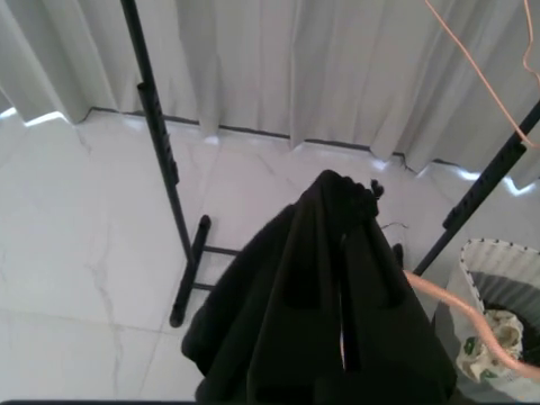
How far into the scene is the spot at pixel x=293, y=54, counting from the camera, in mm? 1300
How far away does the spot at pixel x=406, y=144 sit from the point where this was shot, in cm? 156.7
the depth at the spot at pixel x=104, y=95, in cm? 163.4
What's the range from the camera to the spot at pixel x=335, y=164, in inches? 62.6
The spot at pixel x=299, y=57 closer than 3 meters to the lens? Yes
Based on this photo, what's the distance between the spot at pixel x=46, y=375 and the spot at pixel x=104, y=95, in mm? 1110
